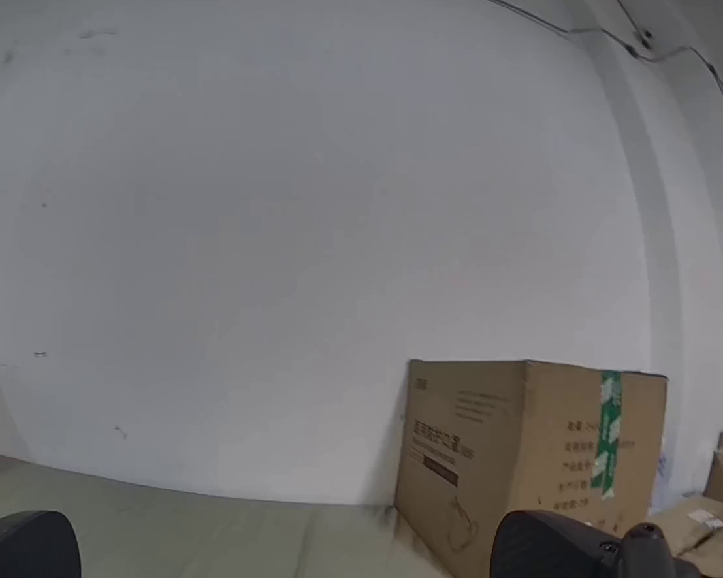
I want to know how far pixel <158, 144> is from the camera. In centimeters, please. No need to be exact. 115 centimeters
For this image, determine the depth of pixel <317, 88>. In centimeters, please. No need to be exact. 135 centimeters
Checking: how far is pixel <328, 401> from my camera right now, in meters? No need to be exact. 1.14 meters
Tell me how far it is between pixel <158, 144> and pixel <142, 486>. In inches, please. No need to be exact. 47 inches
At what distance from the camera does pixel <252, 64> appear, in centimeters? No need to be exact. 131 centimeters
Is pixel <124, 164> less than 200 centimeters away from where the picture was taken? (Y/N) Y
